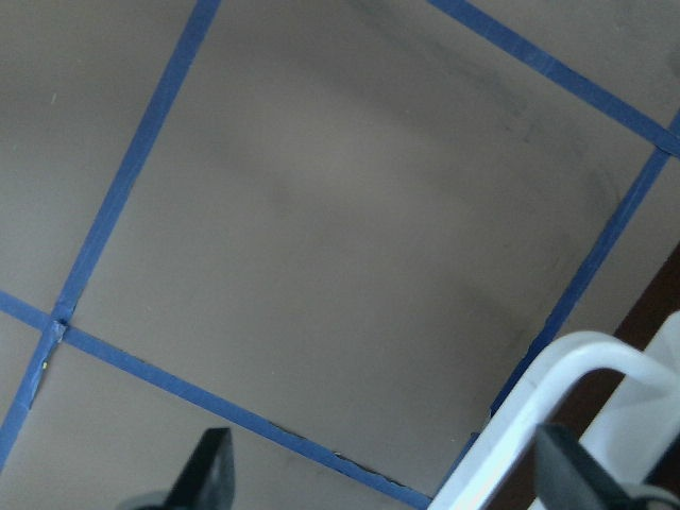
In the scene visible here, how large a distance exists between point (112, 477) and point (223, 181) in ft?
0.60

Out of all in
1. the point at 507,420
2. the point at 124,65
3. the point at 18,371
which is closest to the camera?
the point at 507,420

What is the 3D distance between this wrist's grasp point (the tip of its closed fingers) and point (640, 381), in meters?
0.10

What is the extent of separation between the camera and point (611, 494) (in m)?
0.11

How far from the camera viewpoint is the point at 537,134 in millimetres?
256

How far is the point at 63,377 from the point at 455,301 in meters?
0.22

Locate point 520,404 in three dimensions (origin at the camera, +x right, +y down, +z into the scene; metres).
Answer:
(0.059, 0.052, 0.167)

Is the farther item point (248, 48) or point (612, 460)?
point (248, 48)

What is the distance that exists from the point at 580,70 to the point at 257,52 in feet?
0.54

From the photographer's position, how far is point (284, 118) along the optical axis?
248mm

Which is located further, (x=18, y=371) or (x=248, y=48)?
(x=18, y=371)

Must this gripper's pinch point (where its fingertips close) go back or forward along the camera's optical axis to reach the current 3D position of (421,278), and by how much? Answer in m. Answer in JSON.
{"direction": "forward", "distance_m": 0.108}

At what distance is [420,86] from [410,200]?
2.27 inches

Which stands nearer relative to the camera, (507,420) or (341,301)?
(507,420)

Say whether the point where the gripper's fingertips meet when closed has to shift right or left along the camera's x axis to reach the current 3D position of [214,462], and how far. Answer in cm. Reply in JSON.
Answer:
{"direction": "left", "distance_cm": 4.4}

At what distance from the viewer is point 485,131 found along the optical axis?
255mm

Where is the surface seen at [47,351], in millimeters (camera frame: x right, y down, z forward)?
(-162, 54, 265)

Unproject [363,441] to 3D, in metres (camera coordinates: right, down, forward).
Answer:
(0.010, 0.110, 0.284)

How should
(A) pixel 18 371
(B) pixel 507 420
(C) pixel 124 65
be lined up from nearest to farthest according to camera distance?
(B) pixel 507 420 < (C) pixel 124 65 < (A) pixel 18 371

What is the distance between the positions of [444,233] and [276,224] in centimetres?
9.0

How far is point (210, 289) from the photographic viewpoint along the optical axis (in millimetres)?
263

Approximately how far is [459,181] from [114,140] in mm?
178

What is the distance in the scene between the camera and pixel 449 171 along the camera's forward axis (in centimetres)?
25.8

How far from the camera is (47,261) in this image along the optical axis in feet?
0.84

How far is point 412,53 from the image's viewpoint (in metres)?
0.25

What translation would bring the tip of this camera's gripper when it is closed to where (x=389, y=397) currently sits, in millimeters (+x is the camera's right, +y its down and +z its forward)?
(14, 23, 120)

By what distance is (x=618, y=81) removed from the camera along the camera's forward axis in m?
0.25
